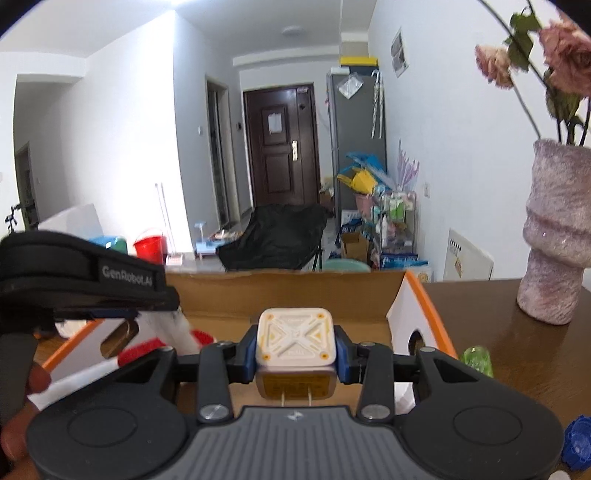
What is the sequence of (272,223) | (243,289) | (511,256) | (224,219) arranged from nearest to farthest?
(243,289) < (511,256) < (272,223) < (224,219)

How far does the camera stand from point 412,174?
169.8cm

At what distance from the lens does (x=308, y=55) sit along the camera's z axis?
3.222 meters

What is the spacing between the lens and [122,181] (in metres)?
2.337

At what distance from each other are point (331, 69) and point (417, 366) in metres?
2.880

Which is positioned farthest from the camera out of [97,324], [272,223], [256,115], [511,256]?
[256,115]

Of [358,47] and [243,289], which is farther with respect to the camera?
[358,47]

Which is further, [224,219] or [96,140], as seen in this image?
[224,219]

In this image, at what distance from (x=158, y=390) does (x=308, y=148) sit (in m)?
4.427

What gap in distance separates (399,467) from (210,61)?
3.865m

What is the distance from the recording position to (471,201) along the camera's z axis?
0.936m

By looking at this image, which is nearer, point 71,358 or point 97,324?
point 71,358

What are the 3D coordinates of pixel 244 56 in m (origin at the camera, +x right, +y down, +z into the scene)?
(-0.812, -3.246, 3.291)

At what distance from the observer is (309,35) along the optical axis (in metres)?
2.731

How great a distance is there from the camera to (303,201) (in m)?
4.420

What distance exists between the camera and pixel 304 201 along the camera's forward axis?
440.9 cm

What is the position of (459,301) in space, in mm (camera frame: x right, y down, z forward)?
(228, 50, 337)

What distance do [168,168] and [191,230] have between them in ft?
2.192

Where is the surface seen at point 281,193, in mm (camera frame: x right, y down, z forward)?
(-254, -1191, 4395)

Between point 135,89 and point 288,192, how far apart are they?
2.898m

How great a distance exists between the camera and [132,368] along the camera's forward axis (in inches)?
2.79

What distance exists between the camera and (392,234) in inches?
67.36

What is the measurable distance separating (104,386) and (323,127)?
14.598 feet
